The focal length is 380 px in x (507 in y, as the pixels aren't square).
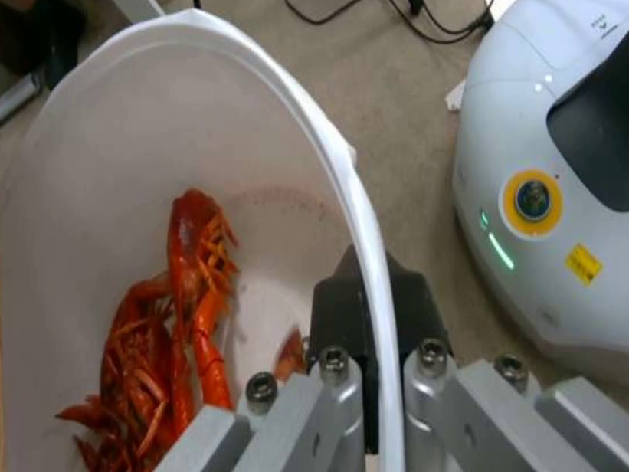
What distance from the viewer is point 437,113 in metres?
0.936

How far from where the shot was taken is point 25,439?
20.9 cm

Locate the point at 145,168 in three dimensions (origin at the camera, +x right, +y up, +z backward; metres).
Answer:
(-0.098, 0.029, -0.221)

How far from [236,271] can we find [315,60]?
98.0 centimetres

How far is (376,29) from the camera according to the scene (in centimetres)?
107.5

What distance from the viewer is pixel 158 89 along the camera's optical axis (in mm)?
194

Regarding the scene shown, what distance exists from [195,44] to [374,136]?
0.844 meters

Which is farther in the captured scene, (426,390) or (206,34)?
(206,34)

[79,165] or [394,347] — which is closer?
[394,347]

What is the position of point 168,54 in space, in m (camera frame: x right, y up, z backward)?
(-0.069, 0.064, -0.180)

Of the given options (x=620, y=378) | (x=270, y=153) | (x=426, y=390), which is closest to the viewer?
(x=426, y=390)

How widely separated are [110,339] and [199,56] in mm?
140

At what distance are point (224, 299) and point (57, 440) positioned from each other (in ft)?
0.362

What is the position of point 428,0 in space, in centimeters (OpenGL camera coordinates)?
(32.3, 50.1, -104.7)

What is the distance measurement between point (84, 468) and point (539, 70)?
71.1 centimetres

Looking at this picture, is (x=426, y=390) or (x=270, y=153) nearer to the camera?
(x=426, y=390)

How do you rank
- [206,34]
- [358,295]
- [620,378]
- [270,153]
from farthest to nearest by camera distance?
1. [620,378]
2. [270,153]
3. [206,34]
4. [358,295]

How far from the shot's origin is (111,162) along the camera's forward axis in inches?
8.52

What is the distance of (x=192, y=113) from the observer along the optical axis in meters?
0.199

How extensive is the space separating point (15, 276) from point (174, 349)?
0.295ft

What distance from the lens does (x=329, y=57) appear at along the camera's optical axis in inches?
43.32

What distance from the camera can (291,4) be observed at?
121.2cm

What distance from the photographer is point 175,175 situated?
0.224 meters
